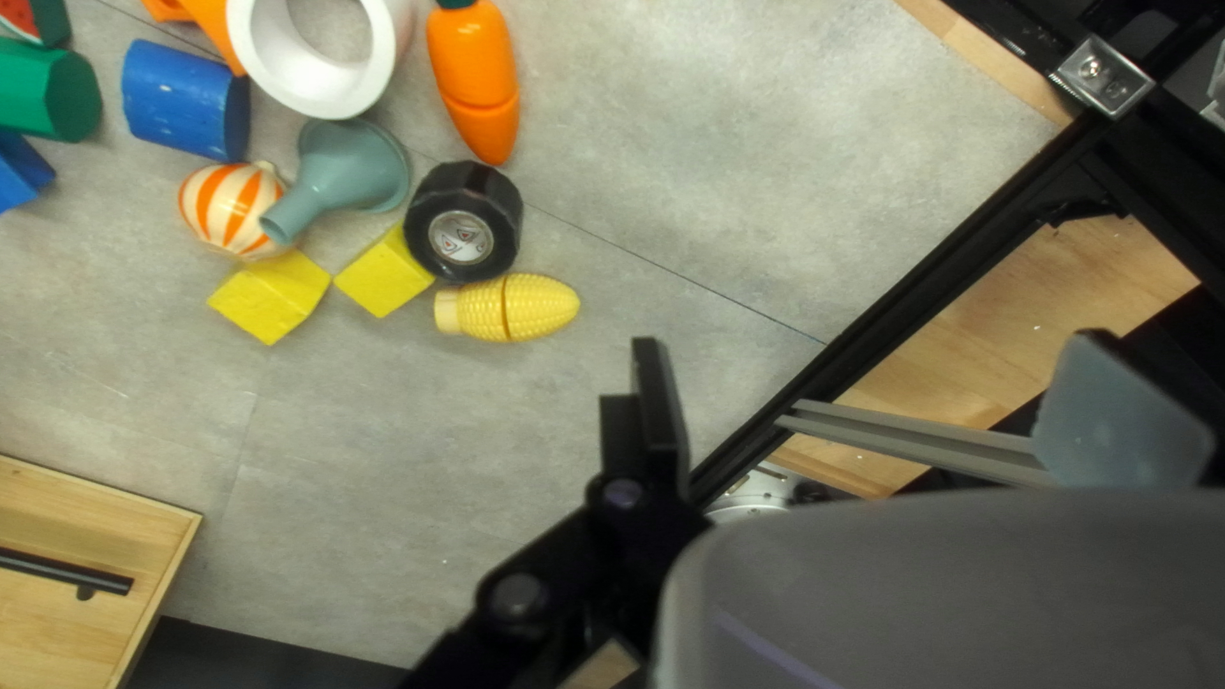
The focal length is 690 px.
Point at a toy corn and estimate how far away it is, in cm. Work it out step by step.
Pixel: (511, 308)
Edge pixels: (433, 310), (580, 305)
Span in the image = √((580 - 433)² + (310 - 305)²) = 147 px
True span ≈ 8.1 cm
Depth = focal length × true span / span in the image = 690 × 8.1 / 147 = 38.0 cm
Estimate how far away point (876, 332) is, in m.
0.395
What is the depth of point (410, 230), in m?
0.336
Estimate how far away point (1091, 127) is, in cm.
30.7
